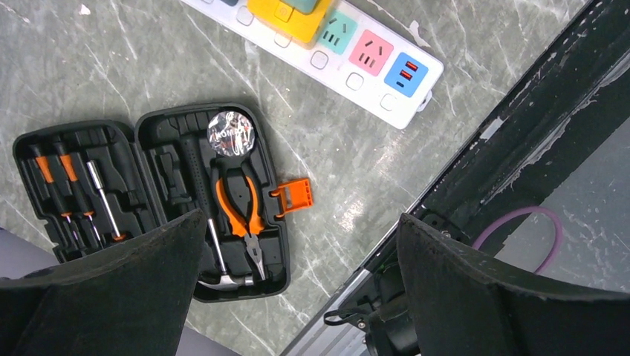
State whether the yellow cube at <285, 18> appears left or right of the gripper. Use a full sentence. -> The side of the gripper that the yellow cube at <285, 18> is on is the left.
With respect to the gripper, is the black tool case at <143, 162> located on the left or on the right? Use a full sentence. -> For alignment with the black tool case at <143, 162>, the direction of travel is left.
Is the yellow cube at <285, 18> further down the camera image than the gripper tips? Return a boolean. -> False.
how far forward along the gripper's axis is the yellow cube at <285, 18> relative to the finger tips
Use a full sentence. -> Counting only the direction the gripper points, the yellow cube at <285, 18> is ahead of the jaw tips by 7.2 in.
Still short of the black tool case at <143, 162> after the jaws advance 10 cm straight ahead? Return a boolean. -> True
